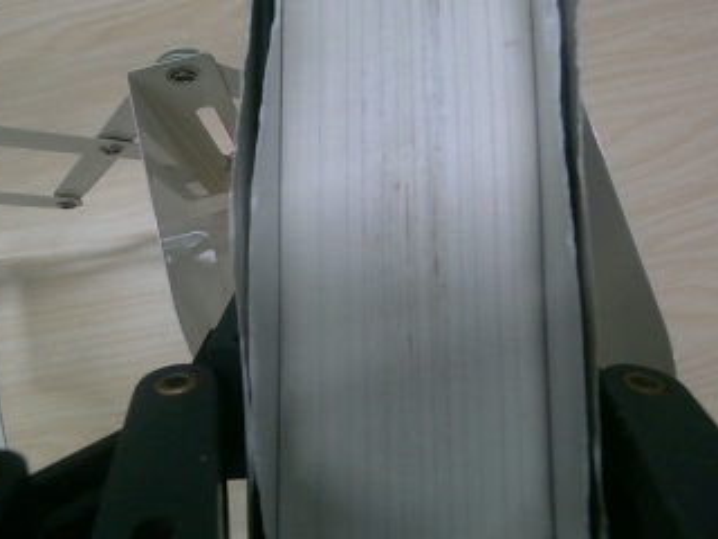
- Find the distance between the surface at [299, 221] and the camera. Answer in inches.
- 2.7 inches or so.
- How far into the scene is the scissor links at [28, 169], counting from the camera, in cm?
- Roughly 27.4 centimetres.
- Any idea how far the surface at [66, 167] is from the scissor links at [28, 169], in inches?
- Roughly 0.9 inches in a straight line.
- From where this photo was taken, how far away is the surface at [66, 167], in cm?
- 27.6 centimetres, roughly.
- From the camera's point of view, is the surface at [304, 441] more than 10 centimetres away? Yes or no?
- no
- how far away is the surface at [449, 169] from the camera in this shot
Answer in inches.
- The surface at [449, 169] sits about 2.7 inches away.
